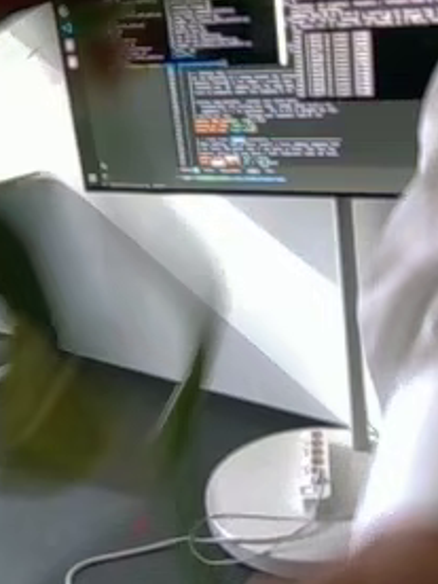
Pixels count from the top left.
Would you say the monitor at (x=274, y=47) is behind the point at (x=297, y=202), depth-wise, from the camera's view?
A. No
B. Yes
Answer: A.
Report the depth value at the point at (x=369, y=106).
A. 2.9 feet
B. 5.6 feet
Answer: B.
Looking at this photo, what's the depth of the point at (x=263, y=174)?
A. 6.0 feet
B. 11.3 feet
Answer: A.
Estimate how far the monitor at (x=274, y=47) lies from the point at (x=267, y=161) in the physical scene.
A. 0.8 feet
B. 0.4 feet
C. 0.1 feet
D. 0.2 feet
Answer: A.
Depth of the point at (x=267, y=161) from the viewer?
A. 6.0 feet
B. 12.1 feet
C. 4.2 feet
D. 8.5 feet
Answer: A.
